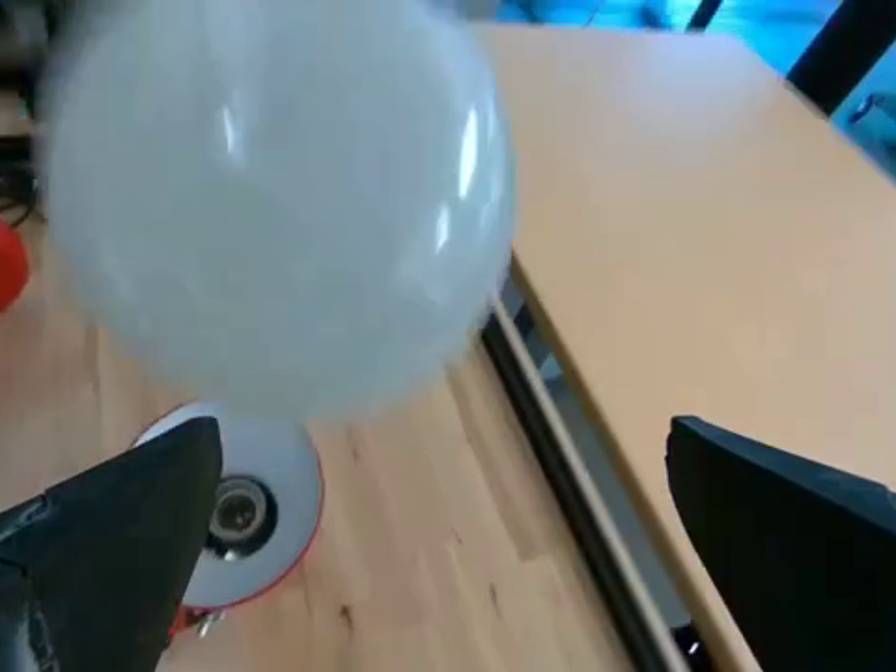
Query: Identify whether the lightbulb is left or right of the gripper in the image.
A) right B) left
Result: B) left
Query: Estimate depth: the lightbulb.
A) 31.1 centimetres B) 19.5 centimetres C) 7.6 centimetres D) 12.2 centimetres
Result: D) 12.2 centimetres
